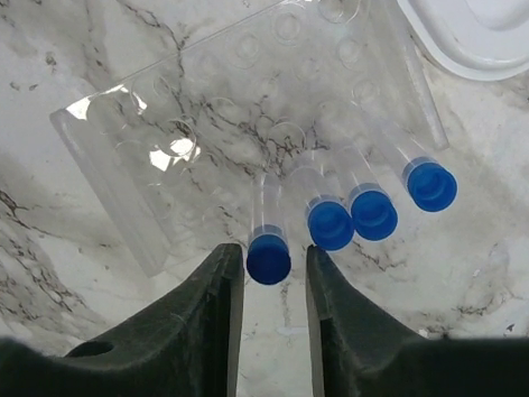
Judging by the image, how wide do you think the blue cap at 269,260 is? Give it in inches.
~0.5in.
